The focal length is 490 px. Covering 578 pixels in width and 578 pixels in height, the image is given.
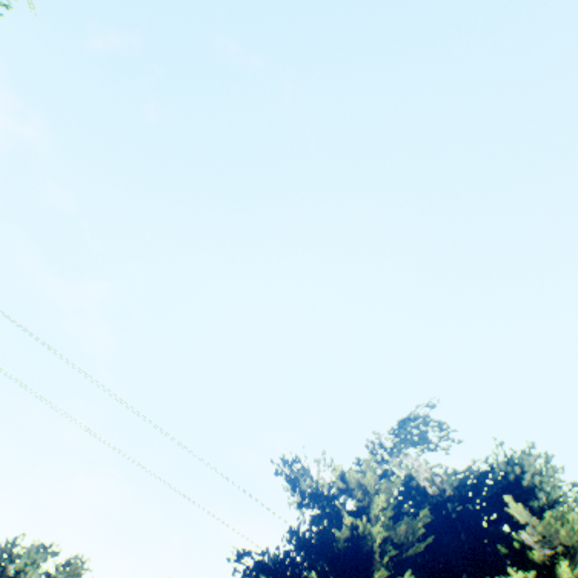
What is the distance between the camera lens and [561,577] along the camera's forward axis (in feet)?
25.8

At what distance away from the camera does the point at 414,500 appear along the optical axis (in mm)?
14838

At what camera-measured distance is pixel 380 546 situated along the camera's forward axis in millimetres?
10600

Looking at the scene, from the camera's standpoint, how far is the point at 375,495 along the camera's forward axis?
11080 mm

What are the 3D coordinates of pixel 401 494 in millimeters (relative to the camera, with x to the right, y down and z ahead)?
(3550, 6546, 15463)

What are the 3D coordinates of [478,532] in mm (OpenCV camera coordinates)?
(5026, 6524, 13024)

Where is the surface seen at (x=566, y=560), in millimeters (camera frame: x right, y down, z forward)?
(4413, 4357, 7840)

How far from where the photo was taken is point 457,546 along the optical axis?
1245cm

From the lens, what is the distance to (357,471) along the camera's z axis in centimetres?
1594

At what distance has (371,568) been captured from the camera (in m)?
10.2

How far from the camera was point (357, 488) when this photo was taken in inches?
453

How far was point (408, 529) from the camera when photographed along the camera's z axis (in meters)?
10.4
